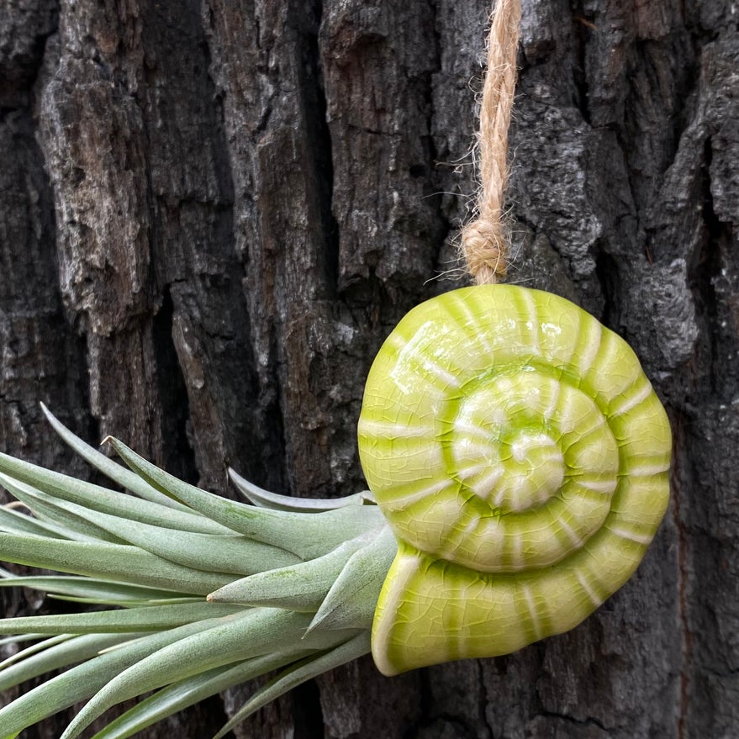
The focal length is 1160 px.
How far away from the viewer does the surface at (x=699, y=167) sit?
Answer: 22 cm.
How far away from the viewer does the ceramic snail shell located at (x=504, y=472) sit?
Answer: 19 cm.
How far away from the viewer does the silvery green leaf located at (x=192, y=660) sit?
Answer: 20 cm.
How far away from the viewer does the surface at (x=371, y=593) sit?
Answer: 20 cm.
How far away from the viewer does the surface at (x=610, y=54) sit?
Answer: 22 cm.
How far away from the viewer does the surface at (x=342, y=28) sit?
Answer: 22 cm.
